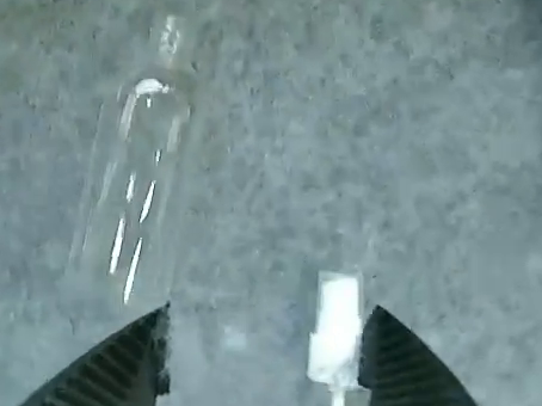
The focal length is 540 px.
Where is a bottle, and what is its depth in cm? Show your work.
Position in the image: (124, 250)
Edge pixels: (108, 327), (176, 15)
Span in the image = √((176 - 108)² + (327 - 15)²) = 319 px
Physical span ≈ 13.4 cm
Distance from the camera = focal length · physical span / span in the image = 540 · 13.4 / 319 = 22.7 cm
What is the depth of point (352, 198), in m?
0.210
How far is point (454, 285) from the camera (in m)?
0.205
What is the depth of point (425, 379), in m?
0.100
